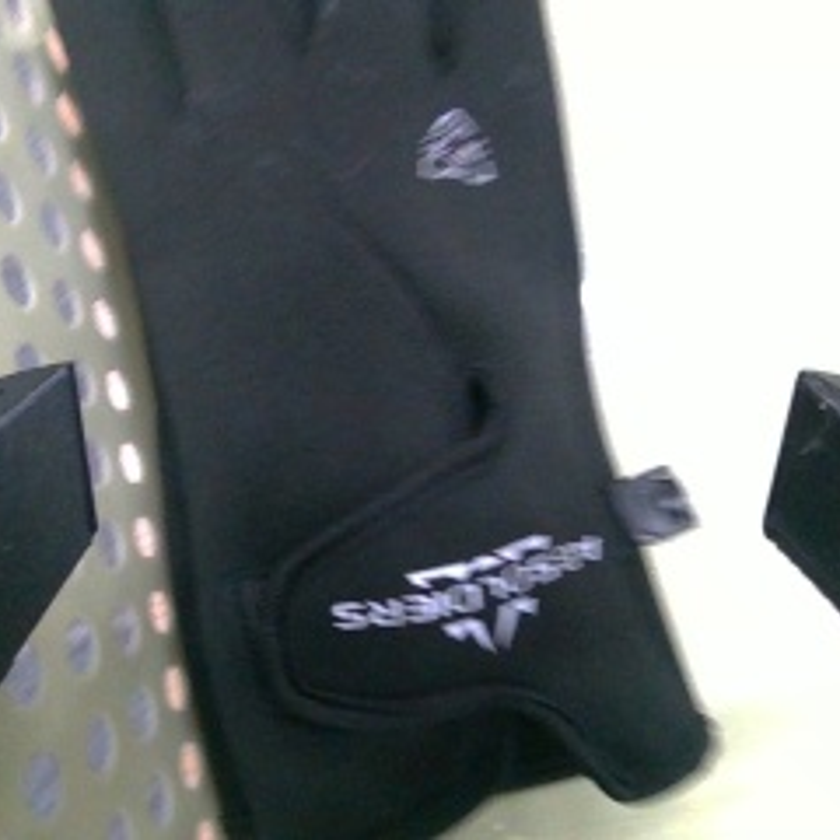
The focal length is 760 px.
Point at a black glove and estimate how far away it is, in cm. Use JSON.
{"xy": [421, 614], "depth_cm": 12.9}
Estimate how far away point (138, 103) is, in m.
0.144
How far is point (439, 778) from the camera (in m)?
0.136
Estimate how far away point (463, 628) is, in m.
0.129
